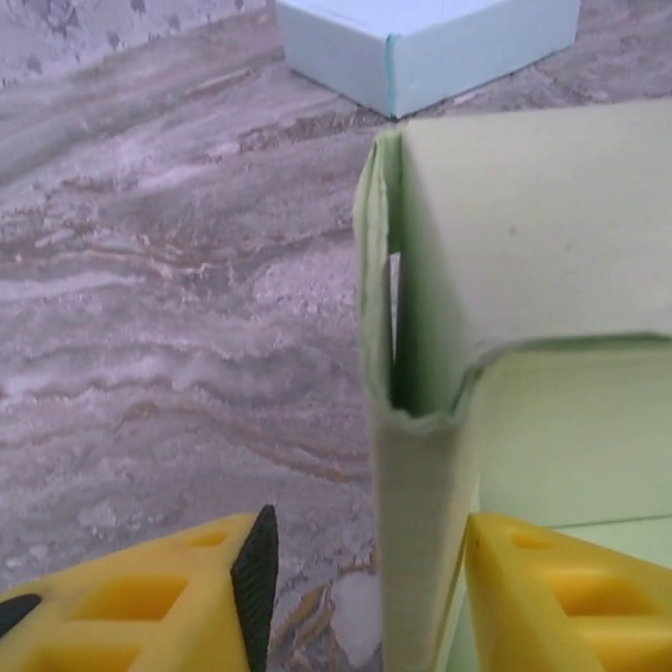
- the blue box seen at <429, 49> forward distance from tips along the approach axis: 24.5 cm.
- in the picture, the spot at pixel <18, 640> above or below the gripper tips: Below.
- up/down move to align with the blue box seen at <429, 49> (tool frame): 8.4 cm up.
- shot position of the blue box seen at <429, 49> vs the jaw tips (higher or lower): Higher.
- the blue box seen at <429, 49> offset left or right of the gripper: 3.2 cm to the right.
